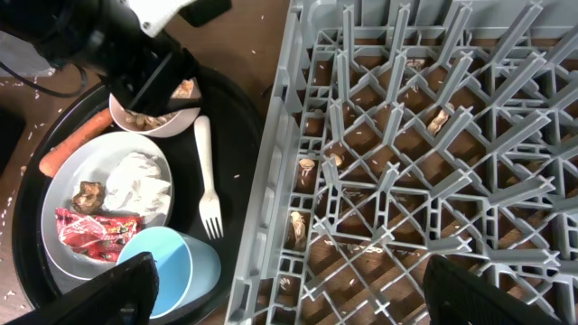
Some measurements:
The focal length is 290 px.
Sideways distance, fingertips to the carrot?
left 27.1 cm
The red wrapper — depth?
36.1 cm
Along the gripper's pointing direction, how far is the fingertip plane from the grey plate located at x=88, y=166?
29.5 cm
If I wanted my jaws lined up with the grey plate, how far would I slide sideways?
left 27.9 cm
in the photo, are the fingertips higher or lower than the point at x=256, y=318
higher
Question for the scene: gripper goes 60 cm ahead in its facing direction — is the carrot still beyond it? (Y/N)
N
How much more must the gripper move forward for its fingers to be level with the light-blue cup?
14.0 cm
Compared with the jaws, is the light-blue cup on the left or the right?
left
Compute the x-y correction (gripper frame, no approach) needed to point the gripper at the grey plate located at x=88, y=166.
left 27.9 cm, down 10.4 cm
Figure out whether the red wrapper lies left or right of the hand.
left
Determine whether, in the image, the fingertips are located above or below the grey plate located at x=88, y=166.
below
